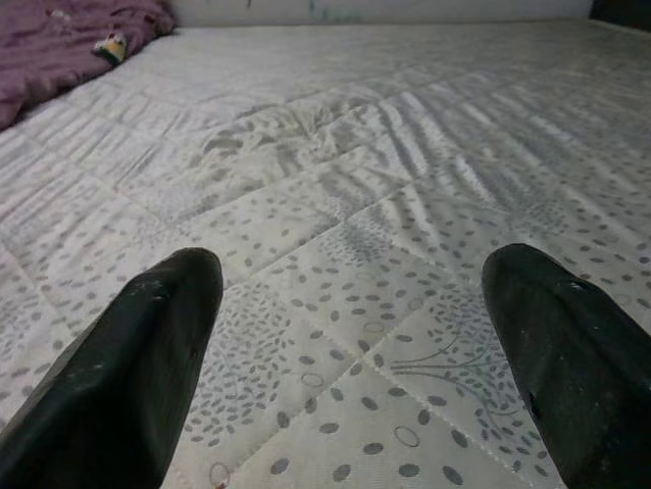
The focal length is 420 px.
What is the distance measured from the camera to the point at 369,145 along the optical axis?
0.47m

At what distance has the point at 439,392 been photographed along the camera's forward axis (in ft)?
0.68

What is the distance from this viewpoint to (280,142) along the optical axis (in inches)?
19.19

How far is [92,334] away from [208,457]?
0.483 feet

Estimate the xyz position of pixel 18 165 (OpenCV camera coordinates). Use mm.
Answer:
(-340, -87, 459)

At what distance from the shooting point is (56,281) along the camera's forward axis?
0.29 meters

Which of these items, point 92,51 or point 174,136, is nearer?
point 174,136

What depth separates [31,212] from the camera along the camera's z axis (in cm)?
37.4

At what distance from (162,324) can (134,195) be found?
0.36 metres

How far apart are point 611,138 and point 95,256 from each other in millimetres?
555

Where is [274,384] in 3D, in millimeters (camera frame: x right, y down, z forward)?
(-26, 73, 215)

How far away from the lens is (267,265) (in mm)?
296

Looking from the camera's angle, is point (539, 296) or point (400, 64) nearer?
point (539, 296)

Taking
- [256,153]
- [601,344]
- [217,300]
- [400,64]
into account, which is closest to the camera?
[601,344]

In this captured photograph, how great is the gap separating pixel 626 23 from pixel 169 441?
145.7 cm

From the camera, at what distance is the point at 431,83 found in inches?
26.98

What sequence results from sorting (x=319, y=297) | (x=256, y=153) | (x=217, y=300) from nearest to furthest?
(x=217, y=300) → (x=319, y=297) → (x=256, y=153)

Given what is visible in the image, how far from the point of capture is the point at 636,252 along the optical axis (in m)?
0.30

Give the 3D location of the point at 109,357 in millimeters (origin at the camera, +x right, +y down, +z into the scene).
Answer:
(-31, 16, 60)

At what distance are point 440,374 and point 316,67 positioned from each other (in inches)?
27.55

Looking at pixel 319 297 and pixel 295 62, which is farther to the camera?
pixel 295 62

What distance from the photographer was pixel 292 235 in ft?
1.07

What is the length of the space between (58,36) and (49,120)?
45.9 centimetres
